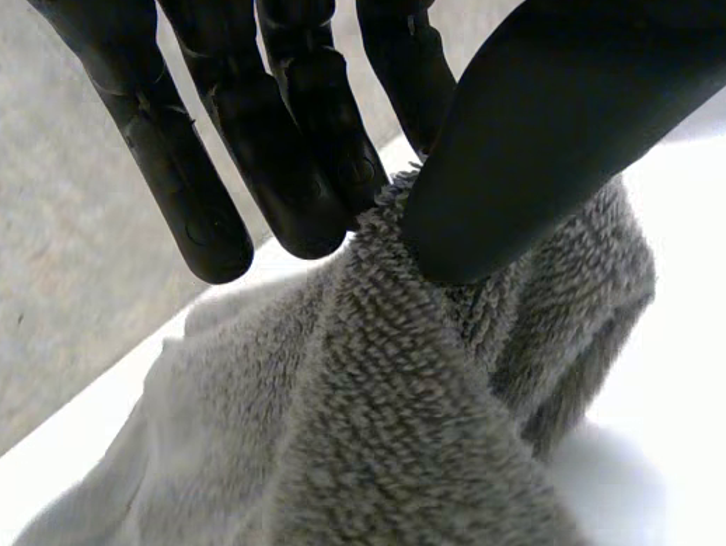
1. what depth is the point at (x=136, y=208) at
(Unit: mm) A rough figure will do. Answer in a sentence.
The camera is 623 mm from the point at (x=136, y=208).
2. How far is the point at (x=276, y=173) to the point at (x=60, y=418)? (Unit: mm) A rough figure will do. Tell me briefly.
Around 550 mm.
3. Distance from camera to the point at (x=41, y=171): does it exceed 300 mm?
Yes.
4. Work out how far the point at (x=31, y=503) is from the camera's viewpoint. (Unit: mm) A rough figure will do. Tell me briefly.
434 mm or so.
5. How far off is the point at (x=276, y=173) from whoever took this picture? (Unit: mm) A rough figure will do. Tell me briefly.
Maybe 133 mm.
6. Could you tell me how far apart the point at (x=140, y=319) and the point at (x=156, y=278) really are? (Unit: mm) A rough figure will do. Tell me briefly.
About 49 mm.
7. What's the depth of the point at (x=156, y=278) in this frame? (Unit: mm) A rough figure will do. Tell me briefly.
641 mm.
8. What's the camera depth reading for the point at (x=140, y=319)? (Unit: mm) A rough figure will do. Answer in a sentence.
The point at (x=140, y=319) sits about 635 mm away.
